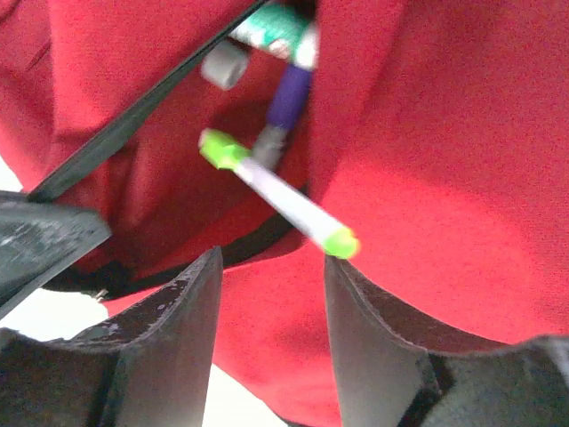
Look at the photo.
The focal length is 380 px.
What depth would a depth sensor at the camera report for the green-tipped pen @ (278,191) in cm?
14.5
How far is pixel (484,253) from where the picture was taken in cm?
17.6
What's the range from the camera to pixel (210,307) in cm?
12.0
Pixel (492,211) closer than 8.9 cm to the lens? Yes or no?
No
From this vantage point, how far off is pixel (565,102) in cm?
15.0
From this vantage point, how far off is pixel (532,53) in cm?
14.8
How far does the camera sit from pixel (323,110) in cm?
13.9
